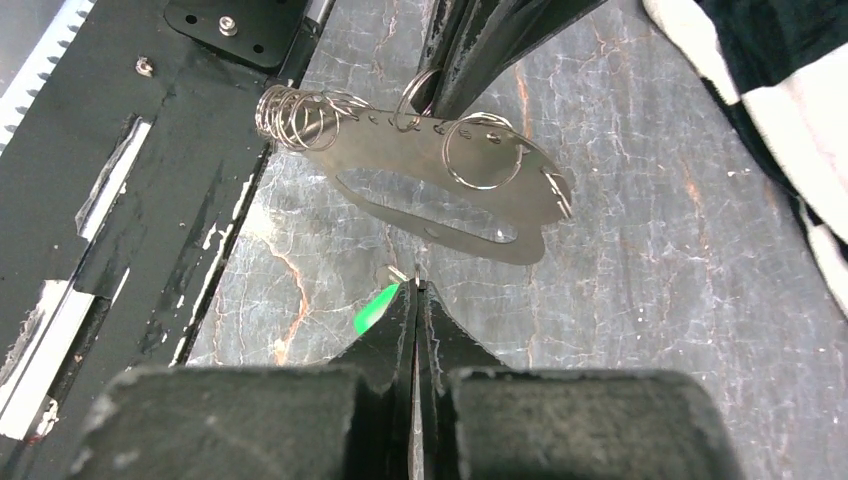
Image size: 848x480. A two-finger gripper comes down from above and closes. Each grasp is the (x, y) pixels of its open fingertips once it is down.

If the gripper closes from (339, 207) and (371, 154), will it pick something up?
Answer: No

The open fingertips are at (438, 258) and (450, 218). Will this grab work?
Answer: Yes

